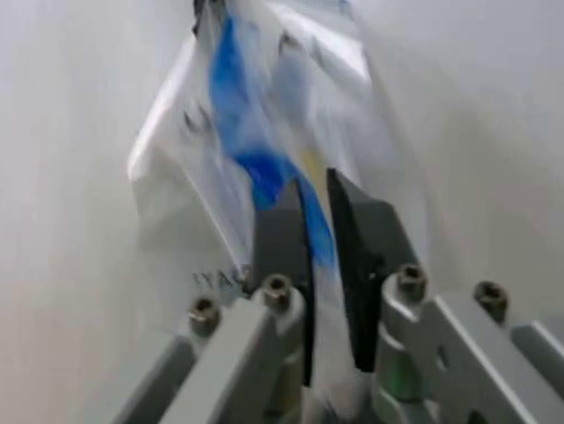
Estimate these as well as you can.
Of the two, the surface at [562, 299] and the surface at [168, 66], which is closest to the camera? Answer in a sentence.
The surface at [562, 299] is nearer.
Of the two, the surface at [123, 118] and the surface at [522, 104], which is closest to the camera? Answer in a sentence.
The surface at [522, 104] is nearer.
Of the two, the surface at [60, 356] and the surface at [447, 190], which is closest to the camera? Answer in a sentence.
The surface at [447, 190] is nearer.
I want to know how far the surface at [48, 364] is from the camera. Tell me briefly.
Close to 0.683 m.
